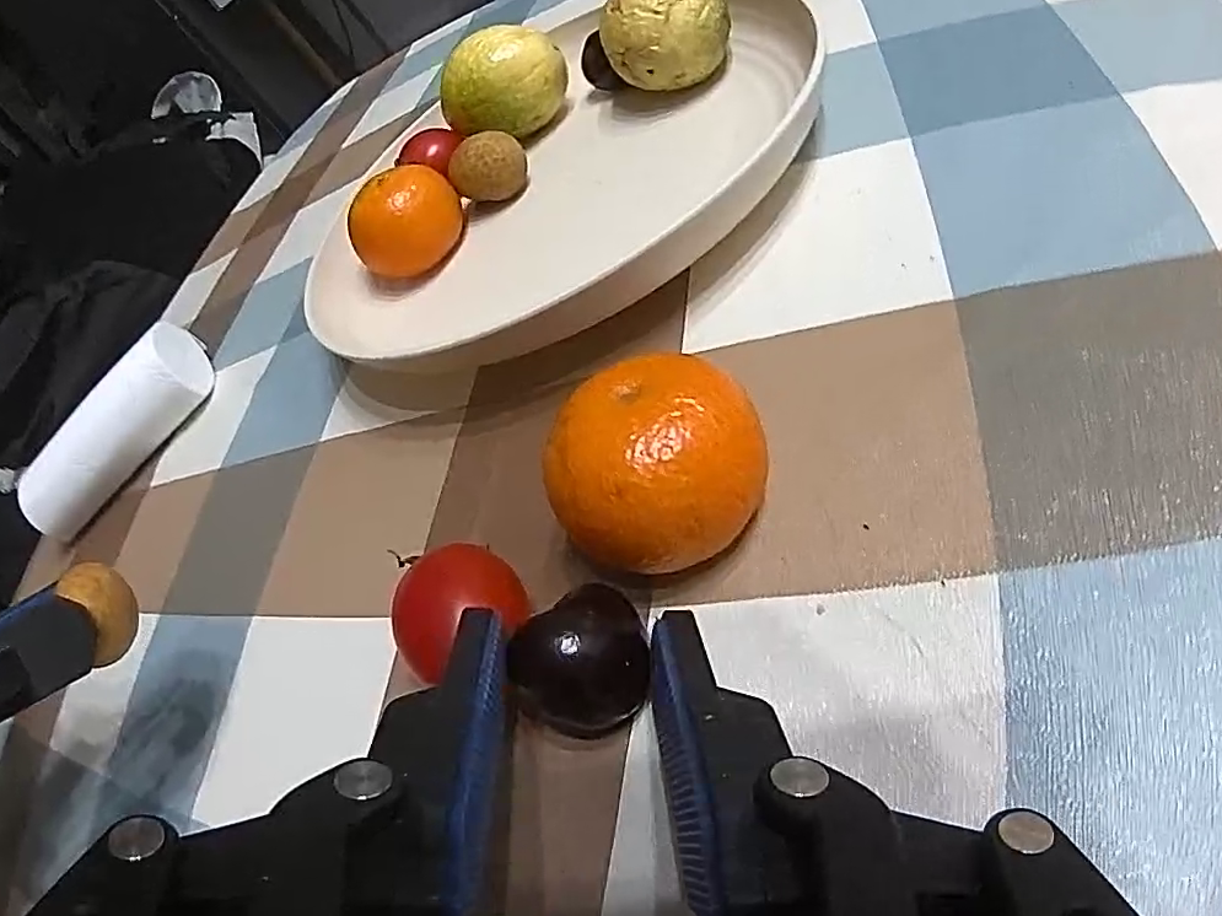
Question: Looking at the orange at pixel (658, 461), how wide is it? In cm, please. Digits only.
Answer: 3.9

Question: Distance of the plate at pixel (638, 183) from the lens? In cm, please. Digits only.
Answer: 22.7

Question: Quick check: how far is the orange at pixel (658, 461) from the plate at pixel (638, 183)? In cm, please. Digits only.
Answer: 13.5

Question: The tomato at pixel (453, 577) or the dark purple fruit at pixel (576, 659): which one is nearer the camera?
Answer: dark purple fruit

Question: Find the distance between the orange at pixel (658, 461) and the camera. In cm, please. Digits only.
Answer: 12.3

